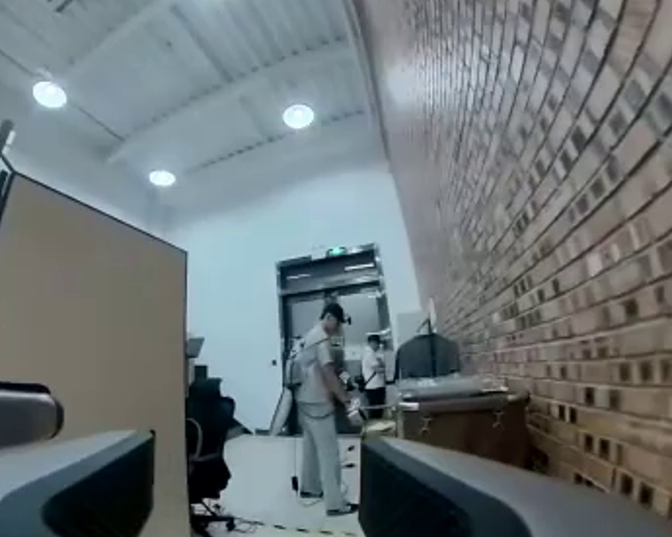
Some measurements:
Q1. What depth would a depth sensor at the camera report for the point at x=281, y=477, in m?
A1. 2.73 m

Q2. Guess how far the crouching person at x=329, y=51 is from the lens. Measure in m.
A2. No crouching person in view

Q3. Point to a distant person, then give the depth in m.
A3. x=316, y=403, 2.27 m

